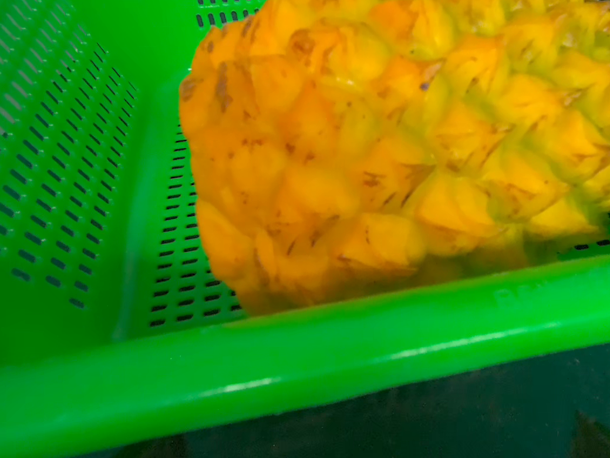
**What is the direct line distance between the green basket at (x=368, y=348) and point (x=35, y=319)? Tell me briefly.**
That's roughly 13.3 centimetres.

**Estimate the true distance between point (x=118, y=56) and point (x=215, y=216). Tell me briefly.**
Approximately 17.8 centimetres.

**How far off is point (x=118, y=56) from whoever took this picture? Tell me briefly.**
Maybe 24.0 centimetres.

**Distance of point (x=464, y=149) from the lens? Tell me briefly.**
I'd say 8.9 centimetres.

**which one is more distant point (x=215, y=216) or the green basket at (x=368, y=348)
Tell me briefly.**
I'd go with point (x=215, y=216).

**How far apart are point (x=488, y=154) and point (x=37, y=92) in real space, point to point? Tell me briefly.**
roughly 18.0 centimetres

